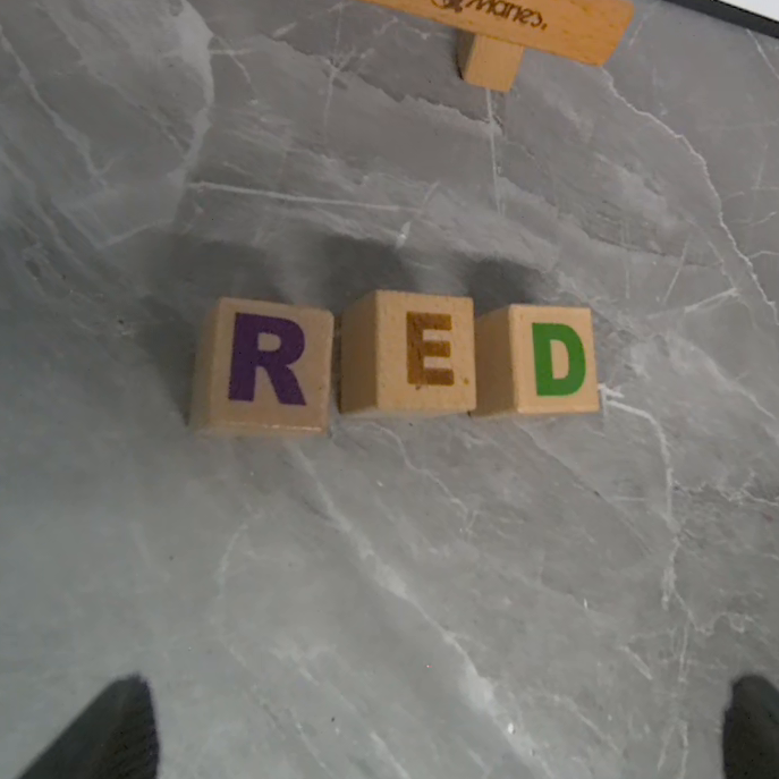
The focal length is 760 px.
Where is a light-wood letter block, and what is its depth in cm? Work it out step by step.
Pixel: (265, 344)
Endpoints: (196, 363), (332, 372)
Apparent span = sqrt((332 - 196)**2 + (372 - 363)**2) = 136 px
True span ~ 3.2 cm
Distance from the camera = focal length * true span / apparent span = 760 * 3.2 / 136 = 17.9 cm
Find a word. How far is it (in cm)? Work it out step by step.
Pixel: (409, 353)
Endpoints: (195, 369), (593, 351)
Apparent span = sqrt((593 - 195)**2 + (369 - 351)**2) = 398 px
True span ~ 11.1 cm
Distance from the camera = focal length * true span / apparent span = 760 * 11.1 / 398 = 21.2 cm
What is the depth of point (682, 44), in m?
0.316
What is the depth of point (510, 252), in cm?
25.8
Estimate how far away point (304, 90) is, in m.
0.237
